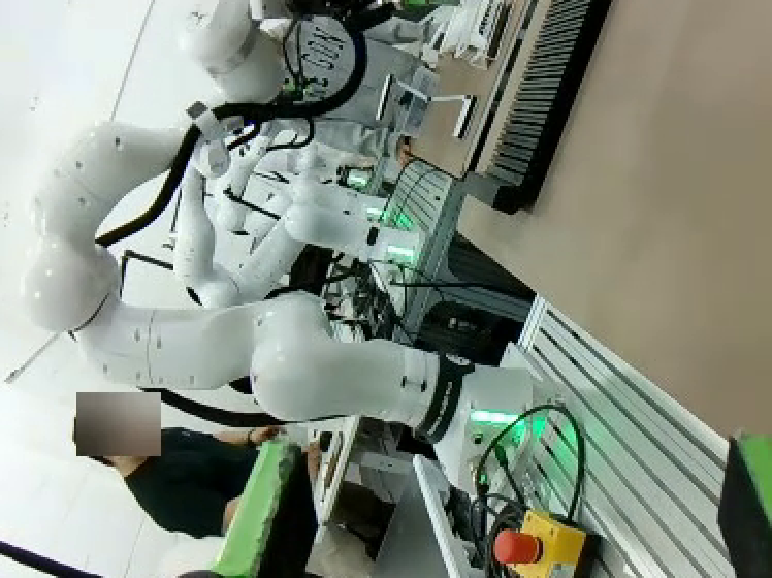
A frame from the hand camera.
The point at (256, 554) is 27.6 centimeters above the work surface.
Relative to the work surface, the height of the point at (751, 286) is 0.0 centimeters.
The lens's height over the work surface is 28.9 centimeters.
